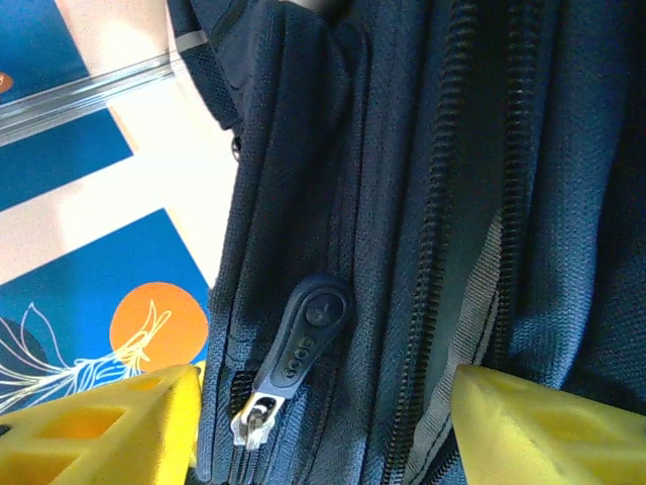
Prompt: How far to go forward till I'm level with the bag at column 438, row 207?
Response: 0.9 cm

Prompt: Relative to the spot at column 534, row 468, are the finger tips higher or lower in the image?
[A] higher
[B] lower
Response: A

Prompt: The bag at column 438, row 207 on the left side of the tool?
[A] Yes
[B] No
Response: B

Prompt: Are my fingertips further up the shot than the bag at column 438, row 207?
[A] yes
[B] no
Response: B

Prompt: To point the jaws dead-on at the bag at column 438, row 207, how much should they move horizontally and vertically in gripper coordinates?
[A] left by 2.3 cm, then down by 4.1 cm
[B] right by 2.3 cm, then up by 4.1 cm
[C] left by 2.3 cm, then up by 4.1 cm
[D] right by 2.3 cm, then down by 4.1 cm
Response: B

